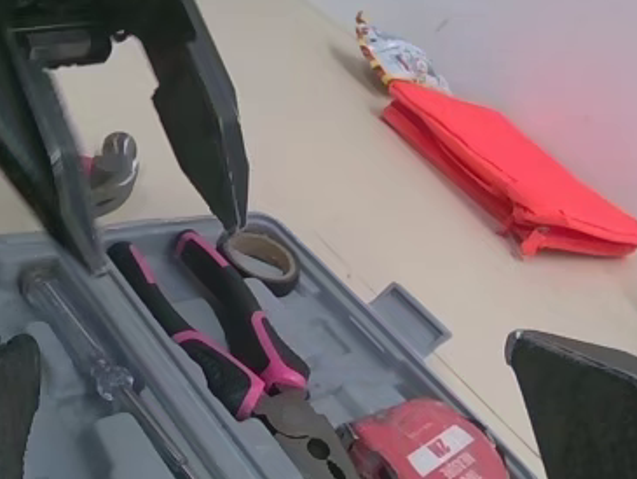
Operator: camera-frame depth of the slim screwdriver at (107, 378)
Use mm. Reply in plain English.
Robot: The range from the camera to the slim screwdriver at (107, 378) is 232 millimetres.
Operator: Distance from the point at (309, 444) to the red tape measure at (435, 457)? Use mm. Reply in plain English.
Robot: Measured in 3D, the distance from the red tape measure at (435, 457) to the point at (309, 444) is 51 millimetres.
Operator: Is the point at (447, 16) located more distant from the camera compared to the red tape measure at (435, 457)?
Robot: Yes
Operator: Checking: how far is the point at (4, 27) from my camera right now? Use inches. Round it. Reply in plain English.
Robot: The point at (4, 27) lies at roughly 7 inches from the camera.
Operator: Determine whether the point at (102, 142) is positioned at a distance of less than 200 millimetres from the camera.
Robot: No
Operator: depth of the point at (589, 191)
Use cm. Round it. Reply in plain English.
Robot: In camera coordinates, the point at (589, 191) has a depth of 69 centimetres.
